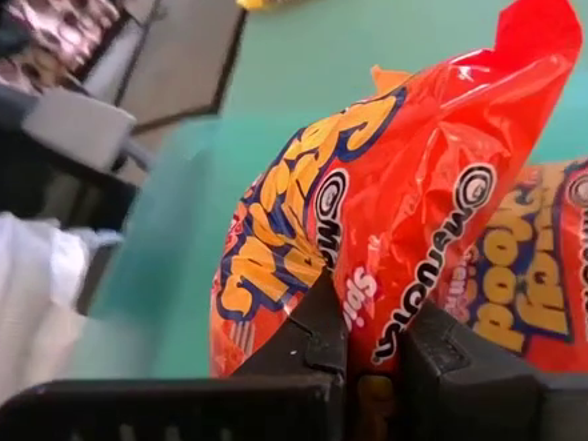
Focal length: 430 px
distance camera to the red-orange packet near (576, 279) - 4.6 in
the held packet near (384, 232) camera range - 2.9 in
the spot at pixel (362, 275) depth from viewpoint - 3.0 in
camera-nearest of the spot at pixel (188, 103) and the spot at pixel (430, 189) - the spot at pixel (430, 189)
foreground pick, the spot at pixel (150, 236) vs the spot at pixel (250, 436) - the spot at pixel (250, 436)
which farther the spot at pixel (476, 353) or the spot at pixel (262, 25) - the spot at pixel (262, 25)
